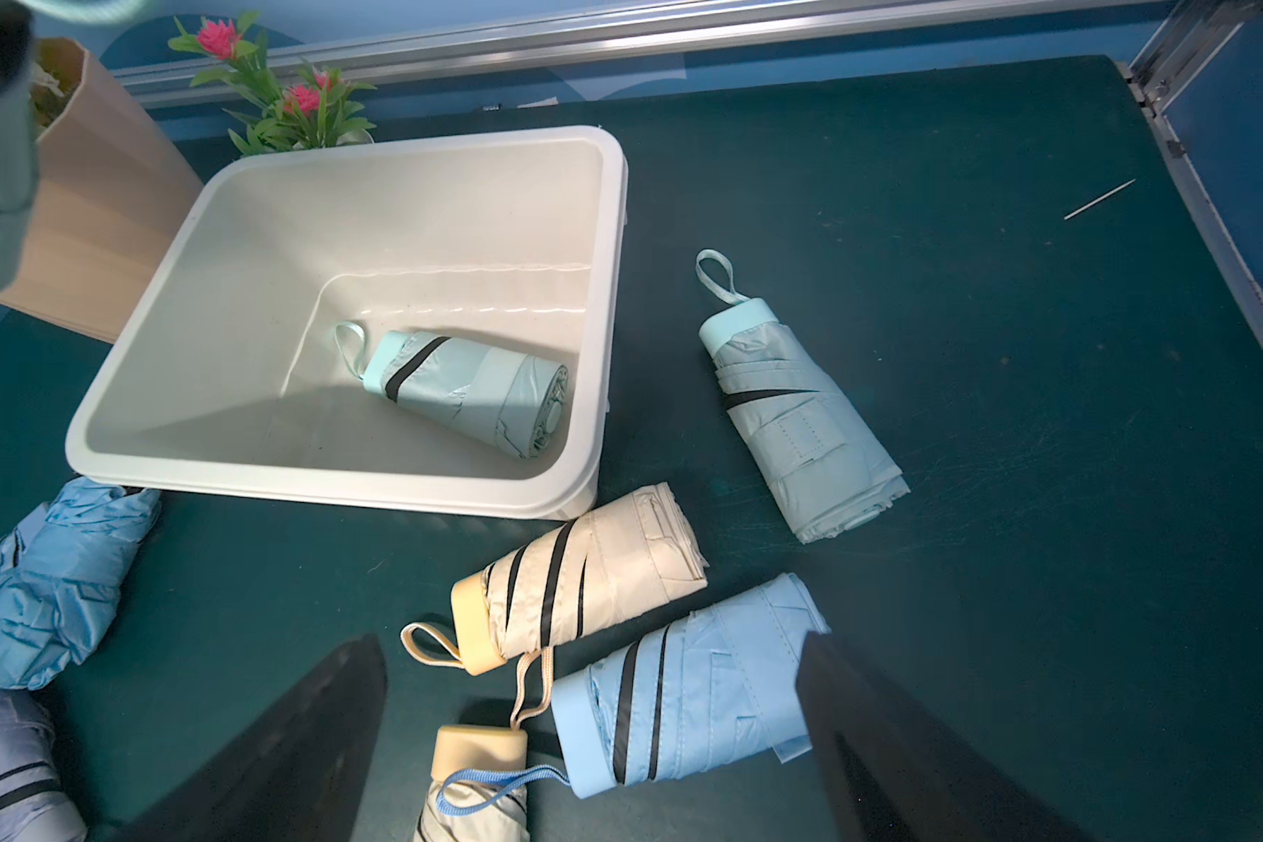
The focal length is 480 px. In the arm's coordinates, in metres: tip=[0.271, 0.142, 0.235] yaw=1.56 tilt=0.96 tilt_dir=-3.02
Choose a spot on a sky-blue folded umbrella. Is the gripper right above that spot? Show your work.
Sky-blue folded umbrella: pixel (691, 705)
Going straight down, the gripper lands at: (649, 679)
Error right in the image ≈ 0.022 m
Error up in the image ≈ -0.013 m
Image right, in the arm's axes = (cos(yaw), sin(yaw)) = (cos(1.56), sin(1.56)) = (0.011, 1.000)
Image up, in the arm's axes = (-sin(yaw), cos(yaw)) = (-1.000, 0.011)
Move = error right * image right + error up * image up = 0.022 * (0.011, 1.000) + (-0.013) * (-1.000, 0.011) = (0.013, 0.022) m
Goal = tip + move = (0.271, 0.142) + (0.013, 0.022) = (0.284, 0.164) m
Distance to move = sqrt(0.013^2 + 0.022^2) = 0.026 m
Lined up (within 0.02 m)? 0.026 >= 0.02, so no
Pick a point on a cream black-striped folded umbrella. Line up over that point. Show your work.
Cream black-striped folded umbrella: pixel (588, 581)
Going straight down, the gripper lands at: (649, 679)
Error right in the image ≈ -0.034 m
Error up in the image ≈ 0.048 m
Image right, in the arm's axes = (cos(yaw), sin(yaw)) = (cos(1.56), sin(1.56)) = (0.011, 1.000)
Image up, in the arm's axes = (-sin(yaw), cos(yaw)) = (-1.000, 0.011)
Move = error right * image right + error up * image up = -0.034 * (0.011, 1.000) + 0.048 * (-1.000, 0.011) = (-0.048, -0.033) m
Goal = tip + move = (0.271, 0.142) + (-0.048, -0.033) = (0.223, 0.109) m
Distance to move = sqrt((-0.048)^2 + (-0.033)^2) = 0.058 m
Lined up before moving (within 0.02 m)? 0.058 >= 0.02, so no
